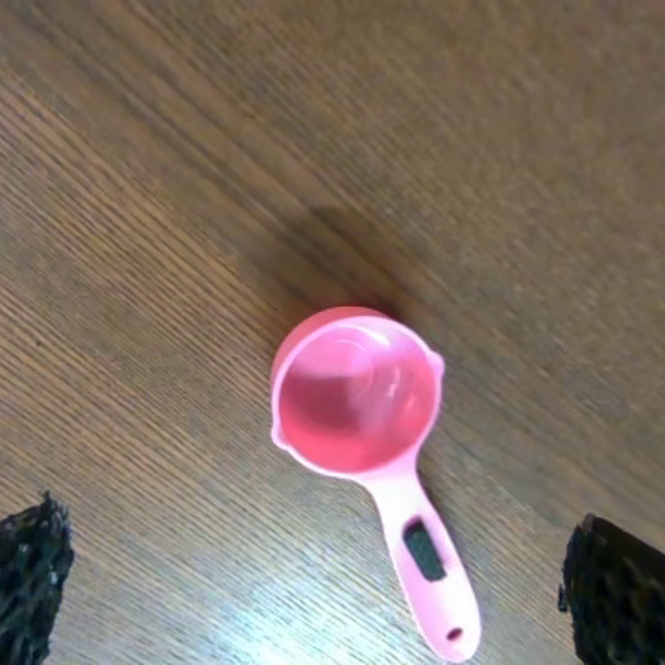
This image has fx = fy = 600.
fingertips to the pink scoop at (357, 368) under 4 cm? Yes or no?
no

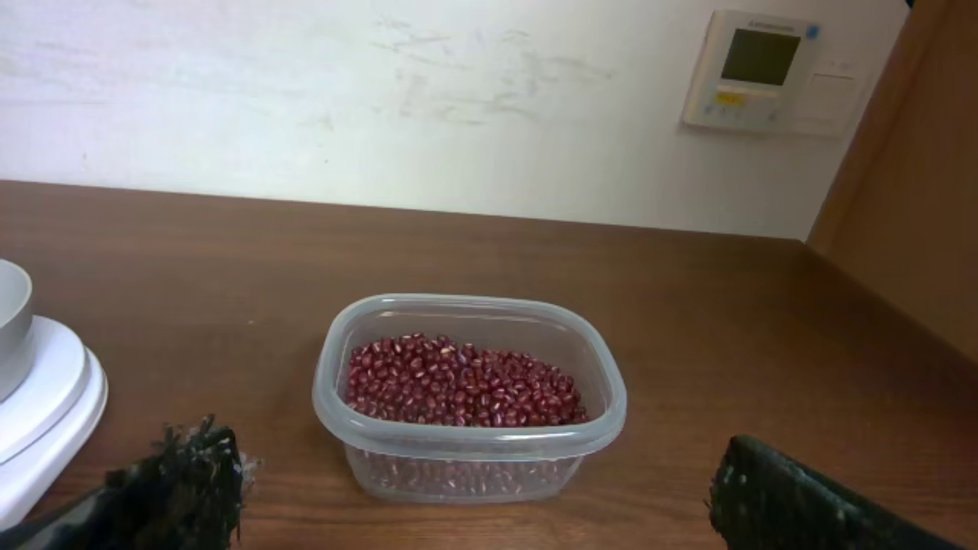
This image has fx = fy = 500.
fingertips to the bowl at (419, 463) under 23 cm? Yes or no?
yes

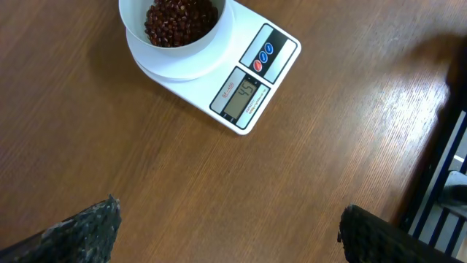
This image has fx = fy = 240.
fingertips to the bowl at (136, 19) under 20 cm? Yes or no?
no

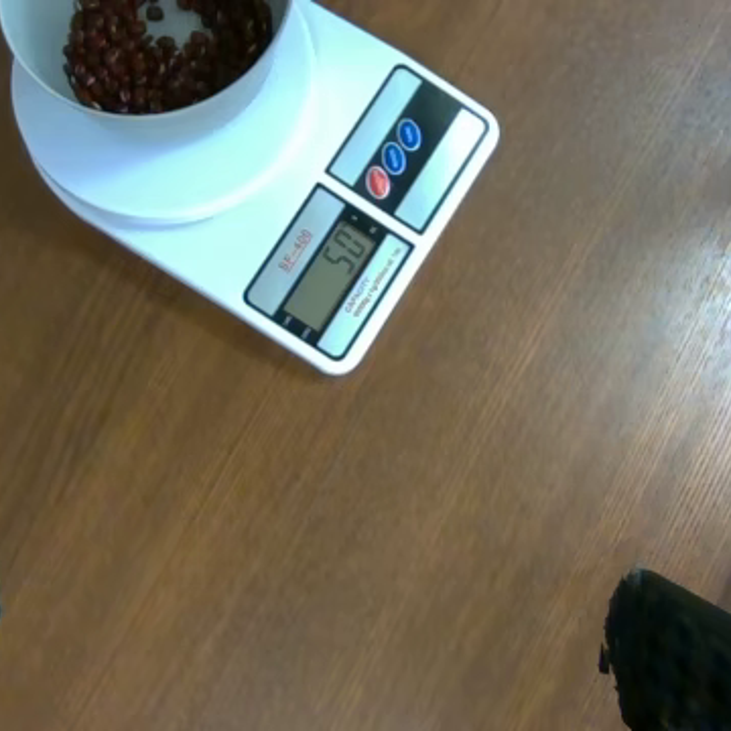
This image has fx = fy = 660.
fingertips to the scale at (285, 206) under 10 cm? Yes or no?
no

